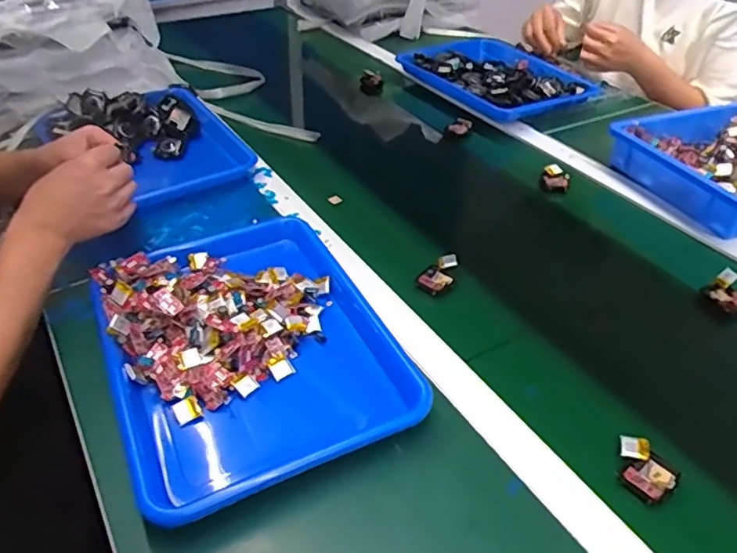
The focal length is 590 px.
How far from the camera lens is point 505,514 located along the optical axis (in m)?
0.456

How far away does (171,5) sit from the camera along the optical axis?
1705 millimetres

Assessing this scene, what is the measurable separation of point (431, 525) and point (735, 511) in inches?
10.68

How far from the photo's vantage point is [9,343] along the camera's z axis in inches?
21.99

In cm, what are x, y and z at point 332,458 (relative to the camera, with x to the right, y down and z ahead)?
(-2.8, 14.4, 46.2)

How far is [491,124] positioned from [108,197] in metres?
0.643

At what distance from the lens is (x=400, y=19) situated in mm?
1232

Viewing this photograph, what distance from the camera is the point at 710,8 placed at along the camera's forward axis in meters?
1.003

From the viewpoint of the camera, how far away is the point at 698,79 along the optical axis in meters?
1.084

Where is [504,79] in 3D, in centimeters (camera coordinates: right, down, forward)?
(24.0, -34.7, 103.2)

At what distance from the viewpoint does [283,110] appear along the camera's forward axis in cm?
155.7

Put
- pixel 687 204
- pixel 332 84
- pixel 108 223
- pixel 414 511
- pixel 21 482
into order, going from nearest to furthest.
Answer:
pixel 414 511 → pixel 108 223 → pixel 21 482 → pixel 687 204 → pixel 332 84

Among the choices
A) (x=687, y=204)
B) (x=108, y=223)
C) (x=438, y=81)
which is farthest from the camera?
(x=438, y=81)

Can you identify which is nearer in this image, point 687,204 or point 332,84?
point 687,204

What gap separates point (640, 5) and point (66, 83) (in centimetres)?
102.4

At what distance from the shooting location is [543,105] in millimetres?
951

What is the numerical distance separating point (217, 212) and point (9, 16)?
458 mm

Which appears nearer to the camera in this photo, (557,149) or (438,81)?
(557,149)

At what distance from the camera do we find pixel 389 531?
460 mm

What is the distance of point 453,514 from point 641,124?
638 mm

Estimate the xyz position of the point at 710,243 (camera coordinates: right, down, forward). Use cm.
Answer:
(43.9, -4.2, 75.2)

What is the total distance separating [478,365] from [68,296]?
17.91 inches
